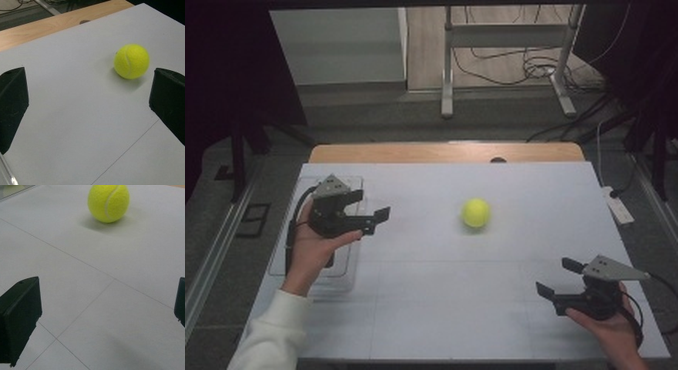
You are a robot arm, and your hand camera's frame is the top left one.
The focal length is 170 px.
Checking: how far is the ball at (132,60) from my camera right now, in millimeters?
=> The ball at (132,60) is at a depth of 294 mm.
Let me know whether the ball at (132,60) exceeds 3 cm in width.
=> Yes
